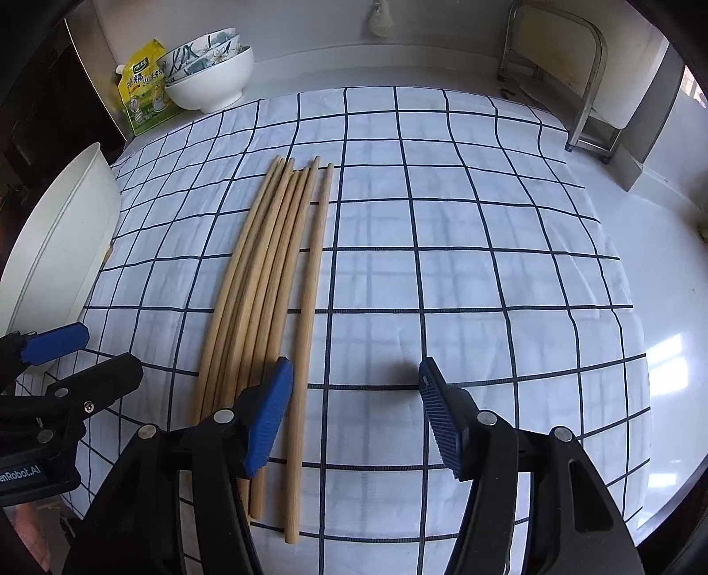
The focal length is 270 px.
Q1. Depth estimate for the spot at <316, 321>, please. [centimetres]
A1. 13 centimetres.

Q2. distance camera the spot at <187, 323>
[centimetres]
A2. 14 centimetres.

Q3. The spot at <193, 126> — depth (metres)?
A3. 0.22 metres.

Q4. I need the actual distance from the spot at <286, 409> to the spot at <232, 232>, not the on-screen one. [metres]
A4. 0.12 metres.

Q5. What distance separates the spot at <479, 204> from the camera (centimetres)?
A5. 15 centimetres.

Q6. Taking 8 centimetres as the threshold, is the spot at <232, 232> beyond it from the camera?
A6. Yep.

